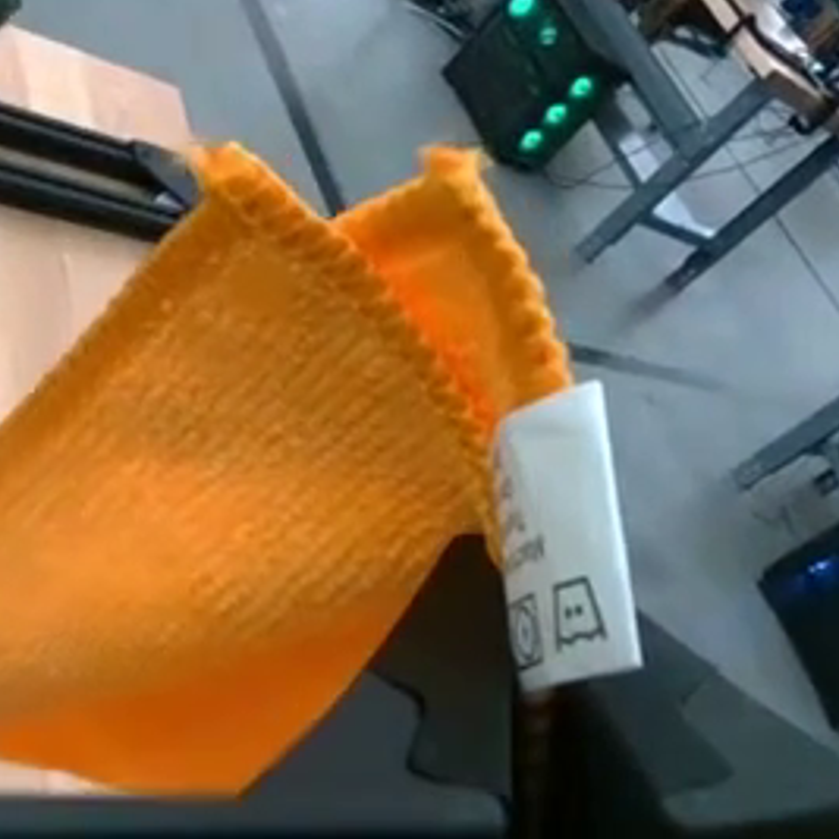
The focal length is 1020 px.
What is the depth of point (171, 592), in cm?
12.9
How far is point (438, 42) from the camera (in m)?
3.918
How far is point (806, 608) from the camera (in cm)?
280.0
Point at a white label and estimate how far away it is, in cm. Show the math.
Location: (560, 573)
Opposite edges: (541, 400), (581, 680)
Size in the image = √((581 − 541)² + (680 − 400)²) = 283 px
Physical size ≈ 2.2 cm
Depth = focal length × physical size / size in the image = 1020 × 2.2 / 283 = 7.9 cm
